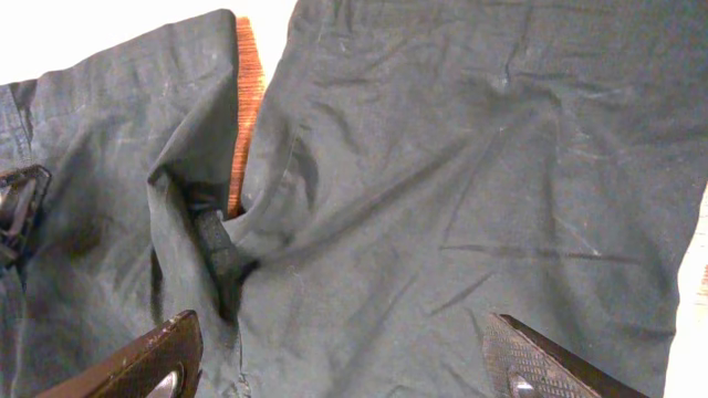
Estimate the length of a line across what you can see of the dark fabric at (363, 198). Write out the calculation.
True size ~ 49.3 cm
Opposite edges: (48, 198), (699, 198)
Size in the image = 699 - 48 = 651 px
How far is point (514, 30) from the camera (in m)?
0.23
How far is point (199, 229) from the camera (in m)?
0.28
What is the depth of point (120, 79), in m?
0.31
